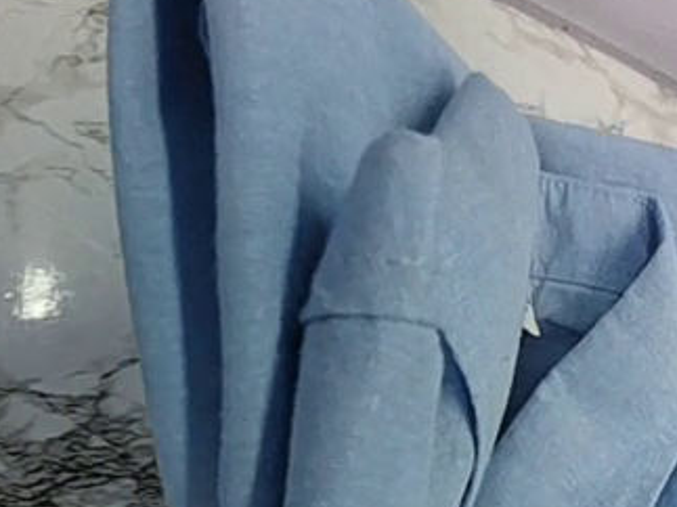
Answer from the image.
Give me the depth of the spot at (246, 239). I need it in centimetres. 8.2 centimeters
Which one's nearer, the spot at (219, 407) or the spot at (30, 491)? The spot at (219, 407)
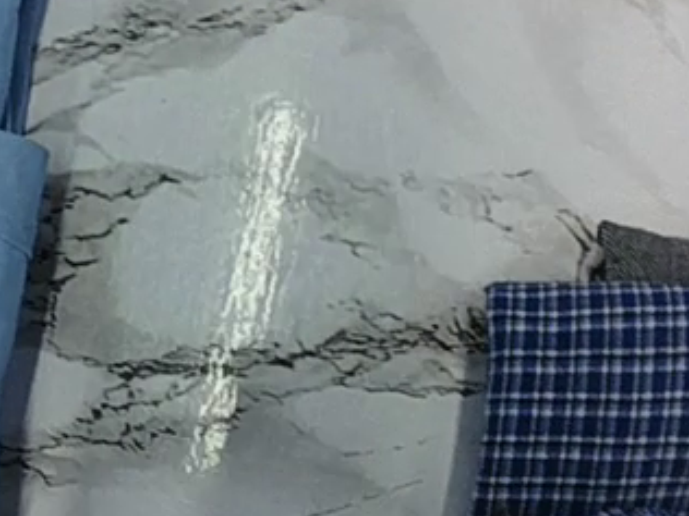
Give me the depth of the spot at (118, 210). I need it in centimetres. 18.9 centimeters
Which one's nearer, the spot at (232, 460) or the spot at (629, 477)? The spot at (629, 477)
